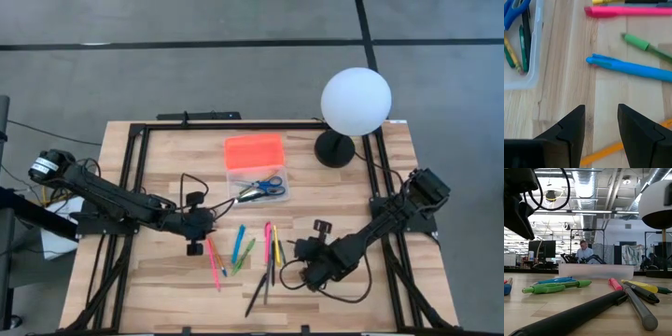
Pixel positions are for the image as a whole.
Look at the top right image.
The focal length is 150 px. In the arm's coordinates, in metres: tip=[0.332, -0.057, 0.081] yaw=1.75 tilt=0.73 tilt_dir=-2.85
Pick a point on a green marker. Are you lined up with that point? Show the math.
Green marker: at (671, 58)
Where the gripper would land if it went straight down: (604, 127)
Offset right in the image ≈ 0.094 m
Offset up in the image ≈ 0.087 m
Image right, in the arm's axes = (cos(yaw), sin(yaw)) = (cos(1.75), sin(1.75)) = (-0.178, 0.984)
Image up, in the arm's axes = (-sin(yaw), cos(yaw)) = (-0.984, -0.178)
Move = offset right · image right + offset up · image up = 0.094 · (-0.178, 0.984) + 0.087 · (-0.984, -0.178) = (-0.102, 0.077) m
New position = tip + move = (0.332, -0.057) + (-0.102, 0.077) = (0.230, 0.020) m
Length of the move = √((-0.102)² + 0.077²) = 0.128 m
Lined up (within 0.02 m)? 0.128 ≥ 0.02, so no
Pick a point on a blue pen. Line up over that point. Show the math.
Blue pen: at (639, 69)
Where the gripper would land if it went straight down: (604, 127)
Offset right in the image ≈ 0.048 m
Offset up in the image ≈ 0.071 m
Image right, in the arm's axes = (cos(yaw), sin(yaw)) = (cos(1.75), sin(1.75)) = (-0.178, 0.984)
Image up, in the arm's axes = (-sin(yaw), cos(yaw)) = (-0.984, -0.178)
Move = offset right · image right + offset up · image up = 0.048 · (-0.178, 0.984) + 0.071 · (-0.984, -0.178) = (-0.078, 0.035) m
New position = tip + move = (0.332, -0.057) + (-0.078, 0.035) = (0.254, -0.022) m
Length of the move = √((-0.078)² + 0.035²) = 0.085 m
Already lined up (within 0.02 m)? 0.085 ≥ 0.02, so no
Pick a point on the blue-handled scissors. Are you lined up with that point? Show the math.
Blue-handled scissors: at (504, 23)
Where the gripper would land if it went straight down: (604, 127)
Offset right in the image ≈ -0.155 m
Offset up in the image ≈ 0.163 m
Image right, in the arm's axes = (cos(yaw), sin(yaw)) = (cos(1.75), sin(1.75)) = (-0.178, 0.984)
Image up, in the arm's axes = (-sin(yaw), cos(yaw)) = (-0.984, -0.178)
Move = offset right · image right + offset up · image up = -0.155 · (-0.178, 0.984) + 0.163 · (-0.984, -0.178) = (-0.133, -0.182) m
New position = tip + move = (0.332, -0.057) + (-0.133, -0.182) = (0.199, -0.239) m
Length of the move = √((-0.133)² + (-0.182)²) = 0.225 m
Lined up (within 0.02 m)? 0.225 ≥ 0.02, so no
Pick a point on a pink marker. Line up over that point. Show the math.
Pink marker: at (629, 11)
Where the gripper would land if it went straight down: (604, 127)
Offset right in the image ≈ 0.047 m
Offset up in the image ≈ 0.171 m
Image right, in the arm's axes = (cos(yaw), sin(yaw)) = (cos(1.75), sin(1.75)) = (-0.178, 0.984)
Image up, in the arm's axes = (-sin(yaw), cos(yaw)) = (-0.984, -0.178)
Move = offset right · image right + offset up · image up = 0.047 · (-0.178, 0.984) + 0.171 · (-0.984, -0.178) = (-0.177, 0.016) m
New position = tip + move = (0.332, -0.057) + (-0.177, 0.016) = (0.155, -0.041) m
Length of the move = √((-0.177)² + 0.016²) = 0.178 m
Already lined up (within 0.02 m)? 0.178 ≥ 0.02, so no
